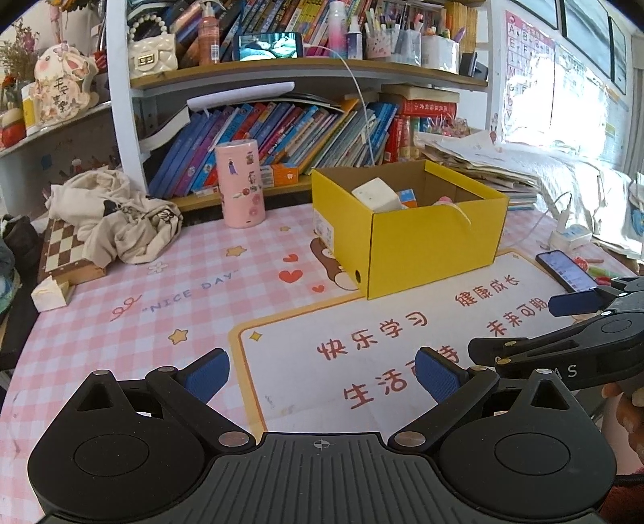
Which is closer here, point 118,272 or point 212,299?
point 212,299

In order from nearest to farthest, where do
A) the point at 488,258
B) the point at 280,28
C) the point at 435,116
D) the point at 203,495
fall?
the point at 203,495
the point at 488,258
the point at 280,28
the point at 435,116

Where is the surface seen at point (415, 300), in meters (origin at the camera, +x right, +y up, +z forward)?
(0.119, -0.028, 0.377)

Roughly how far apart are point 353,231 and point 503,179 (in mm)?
474

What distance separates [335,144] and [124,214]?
51.1 centimetres

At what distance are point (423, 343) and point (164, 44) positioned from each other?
2.200 feet

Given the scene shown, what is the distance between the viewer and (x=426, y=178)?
21.62 inches

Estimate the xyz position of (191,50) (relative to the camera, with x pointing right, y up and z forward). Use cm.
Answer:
(-27.5, 47.4, 44.8)

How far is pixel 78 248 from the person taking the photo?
1.327ft

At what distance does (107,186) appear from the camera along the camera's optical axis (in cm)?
46.8

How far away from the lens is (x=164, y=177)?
0.59m

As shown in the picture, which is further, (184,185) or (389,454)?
(184,185)

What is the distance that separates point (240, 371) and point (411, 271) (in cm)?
24.1

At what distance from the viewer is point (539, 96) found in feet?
3.47

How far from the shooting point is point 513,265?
0.45m

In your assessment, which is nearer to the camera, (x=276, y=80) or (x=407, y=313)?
(x=407, y=313)

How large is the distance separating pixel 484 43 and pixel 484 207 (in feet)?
2.23

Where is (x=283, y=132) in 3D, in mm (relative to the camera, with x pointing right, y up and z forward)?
(-92, 339, 638)

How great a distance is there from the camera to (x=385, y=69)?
1.856 feet

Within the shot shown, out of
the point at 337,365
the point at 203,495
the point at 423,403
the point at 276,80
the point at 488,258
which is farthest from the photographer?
the point at 276,80

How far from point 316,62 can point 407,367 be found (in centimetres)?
60.0

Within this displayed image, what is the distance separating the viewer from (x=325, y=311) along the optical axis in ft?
1.19

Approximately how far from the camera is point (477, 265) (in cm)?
42.5
